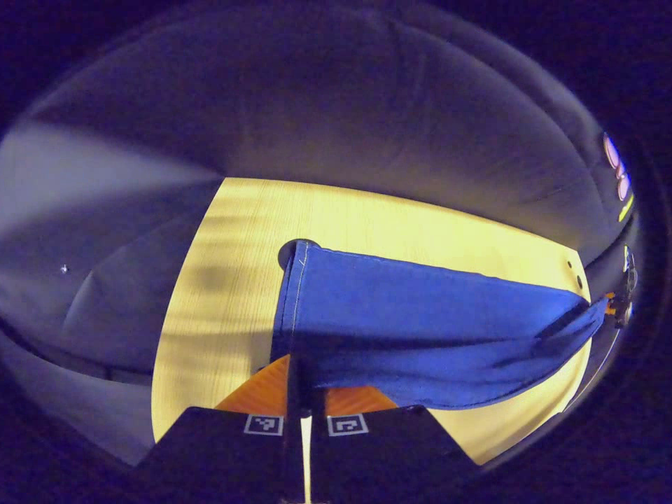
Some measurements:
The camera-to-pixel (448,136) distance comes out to 0.187 metres.
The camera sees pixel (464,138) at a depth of 0.183 metres.
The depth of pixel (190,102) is 0.129 metres.
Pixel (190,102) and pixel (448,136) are 0.258 metres apart.
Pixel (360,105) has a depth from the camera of 0.159 metres.
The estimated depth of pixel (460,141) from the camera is 0.190 metres.
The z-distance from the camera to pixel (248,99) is 0.144 metres.
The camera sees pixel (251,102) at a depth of 0.149 metres.
